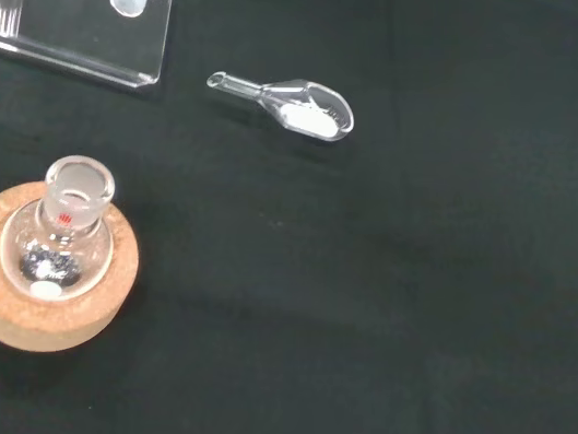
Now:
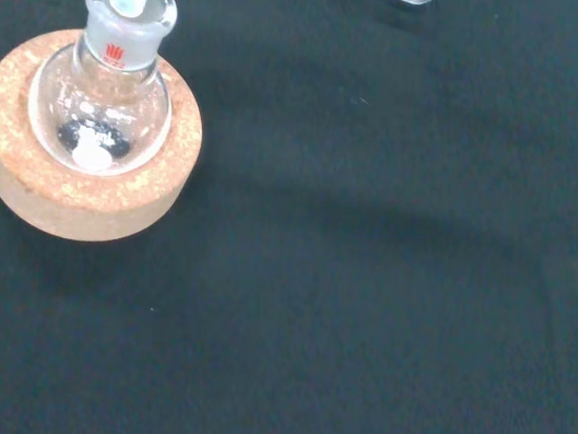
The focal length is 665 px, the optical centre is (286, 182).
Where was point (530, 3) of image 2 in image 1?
[429, 134]
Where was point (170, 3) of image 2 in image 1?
[110, 180]
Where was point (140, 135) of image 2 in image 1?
[87, 266]
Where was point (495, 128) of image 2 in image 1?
[392, 244]
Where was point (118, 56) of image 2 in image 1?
[68, 220]
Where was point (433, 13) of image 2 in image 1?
[344, 146]
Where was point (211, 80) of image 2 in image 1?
[152, 210]
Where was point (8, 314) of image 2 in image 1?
out of view
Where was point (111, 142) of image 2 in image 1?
[63, 273]
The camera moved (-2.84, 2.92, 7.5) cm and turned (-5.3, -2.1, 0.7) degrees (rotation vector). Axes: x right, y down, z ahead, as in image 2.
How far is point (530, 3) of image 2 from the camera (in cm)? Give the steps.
In image 1: (429, 134)
Lens distortion: small
With the camera's turn undone = (429, 134) rotated by (5.3, 2.1, -0.7) degrees = (456, 69)
Disparity in x = 456 - 530 = -74 px
Pixels from centre = 456 - 286 = 170 px
Depth = (focal length * move right - pixels from centre * move ahead) / disparity = (665 * (-2.84) - 170 * 7.5) / (-74) = (-1888.6 - 1275) / (-74) = -3163.6 / (-74) = 42.8 cm
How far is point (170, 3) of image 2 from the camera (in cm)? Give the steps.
In image 1: (110, 180)
Lens distortion: small
With the camera's turn undone = (110, 180) rotated by (5.3, 2.1, -0.7) degrees = (135, 121)
Disparity in y = 121 - 3 = 118 px
Pixels from centre = 121 - 182 = -61 px
Depth = (focal length * move down - pixels from centre * move ahead) / disparity = (665 * 2.92 - (-61) * 7.5) / 118 = (1941.8 - (-457.5)) / 118 = 2399.3 / 118 = 20.3 cm
